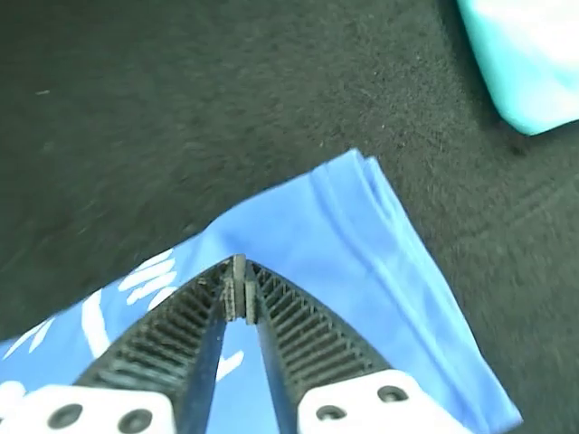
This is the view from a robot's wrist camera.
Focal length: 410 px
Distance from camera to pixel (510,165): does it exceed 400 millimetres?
No

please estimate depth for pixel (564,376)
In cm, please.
Approx. 18.5 centimetres

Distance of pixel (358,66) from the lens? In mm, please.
Approx. 209 millimetres

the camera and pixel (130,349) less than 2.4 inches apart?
No

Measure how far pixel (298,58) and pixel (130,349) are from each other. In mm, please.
Approx. 169 millimetres

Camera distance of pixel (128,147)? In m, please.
Approx. 0.209 metres

